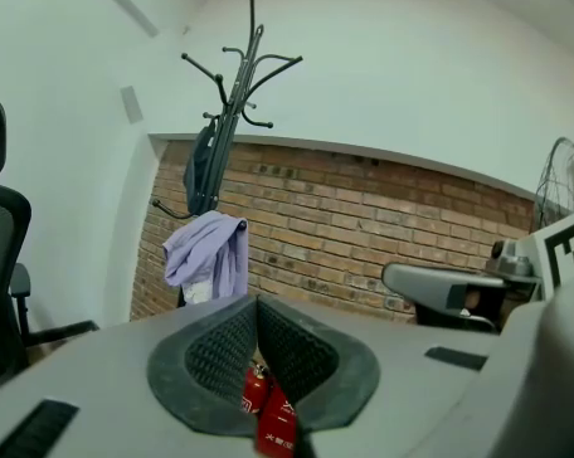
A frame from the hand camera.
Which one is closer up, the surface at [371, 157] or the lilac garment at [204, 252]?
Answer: Pretty sure it's the lilac garment at [204, 252].
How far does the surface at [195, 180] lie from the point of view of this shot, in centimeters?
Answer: I'd say 44.6 centimeters.
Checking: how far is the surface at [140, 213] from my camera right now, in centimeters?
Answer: 97.3 centimeters.
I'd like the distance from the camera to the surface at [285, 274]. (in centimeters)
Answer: Around 84.6 centimeters.
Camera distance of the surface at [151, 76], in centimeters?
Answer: That's 79.6 centimeters.
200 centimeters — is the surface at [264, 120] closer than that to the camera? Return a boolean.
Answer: True
